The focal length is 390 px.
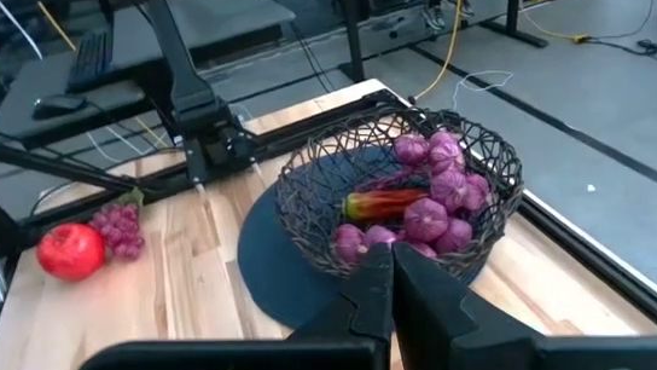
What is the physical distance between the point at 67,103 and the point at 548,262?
3.422 feet

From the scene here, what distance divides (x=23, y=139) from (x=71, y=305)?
1.816 feet

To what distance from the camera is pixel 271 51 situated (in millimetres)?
3646

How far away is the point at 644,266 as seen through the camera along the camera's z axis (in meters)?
1.33

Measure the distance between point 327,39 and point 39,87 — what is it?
2.89 m

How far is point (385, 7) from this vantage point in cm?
351.7

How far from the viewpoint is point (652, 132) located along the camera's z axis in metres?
1.88

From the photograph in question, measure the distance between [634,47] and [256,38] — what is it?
285.8 cm

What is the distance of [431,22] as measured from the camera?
3.26 metres

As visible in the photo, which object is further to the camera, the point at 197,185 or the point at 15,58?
the point at 15,58

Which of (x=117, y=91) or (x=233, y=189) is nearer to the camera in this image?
(x=233, y=189)

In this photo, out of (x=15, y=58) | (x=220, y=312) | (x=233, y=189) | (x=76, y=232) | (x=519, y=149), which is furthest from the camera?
(x=15, y=58)

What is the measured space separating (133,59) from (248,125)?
34.6cm

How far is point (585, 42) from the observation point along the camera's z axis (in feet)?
9.03

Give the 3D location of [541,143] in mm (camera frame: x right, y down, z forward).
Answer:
(1124, -220, 1979)

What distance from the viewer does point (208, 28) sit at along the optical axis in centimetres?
104.9

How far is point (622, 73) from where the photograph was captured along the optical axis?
235.1 centimetres

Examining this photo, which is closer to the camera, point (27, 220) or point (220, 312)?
point (220, 312)

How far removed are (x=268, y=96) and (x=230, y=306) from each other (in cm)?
260.5

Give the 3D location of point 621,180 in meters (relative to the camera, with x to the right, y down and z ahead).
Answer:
(1.330, -0.019, 1.668)

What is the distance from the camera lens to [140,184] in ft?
2.33

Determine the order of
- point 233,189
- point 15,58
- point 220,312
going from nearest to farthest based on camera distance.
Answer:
point 220,312
point 233,189
point 15,58

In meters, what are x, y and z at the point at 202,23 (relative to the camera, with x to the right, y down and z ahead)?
(-0.341, -0.438, 1.092)
